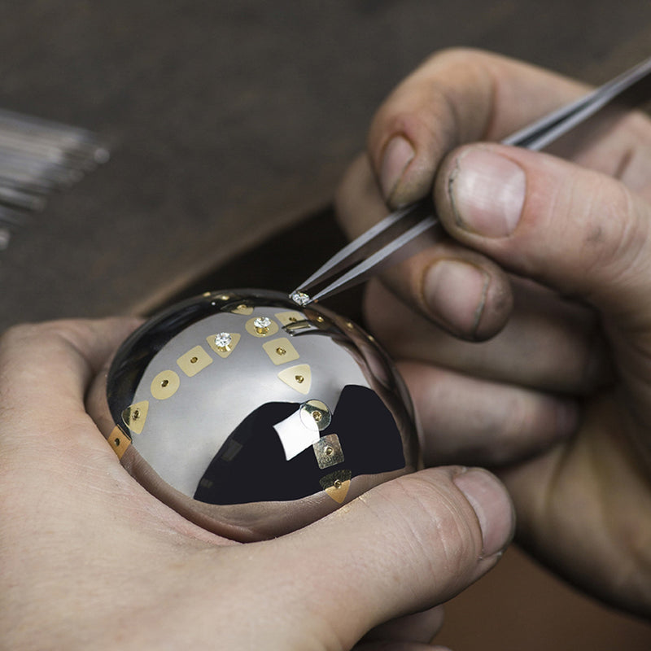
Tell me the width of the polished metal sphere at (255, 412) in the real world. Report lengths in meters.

Looks like 0.07 m.

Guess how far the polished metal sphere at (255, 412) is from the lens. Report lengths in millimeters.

224 mm.

